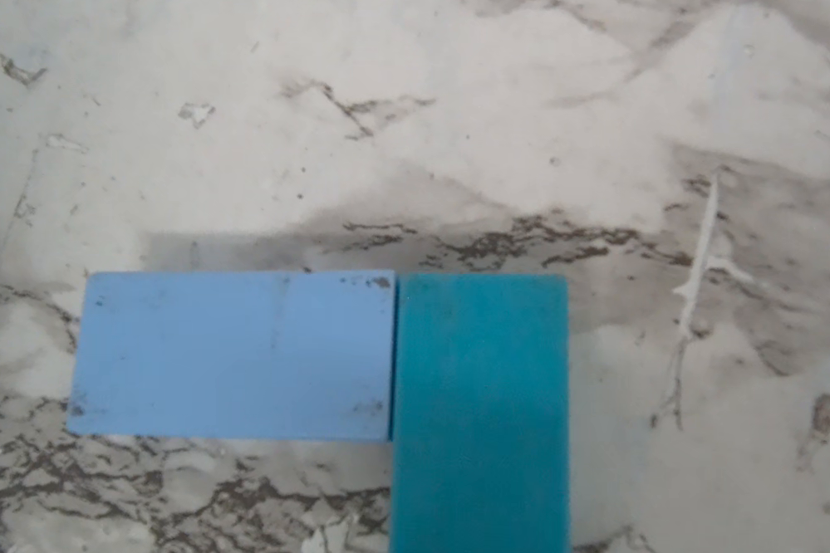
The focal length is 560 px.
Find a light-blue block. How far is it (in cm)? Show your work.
Location: (205, 354)
Edges: (230, 437), (233, 273)
Size in pixels = √((233 − 230)² + (437 − 273)²) = 164 px
True size ≈ 2.8 cm
Depth = focal length × true size ÷ size in pixels = 560 × 2.8 ÷ 164 = 9.6 cm
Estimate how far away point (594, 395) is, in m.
0.106
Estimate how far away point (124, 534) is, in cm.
11.2
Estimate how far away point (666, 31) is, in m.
0.117
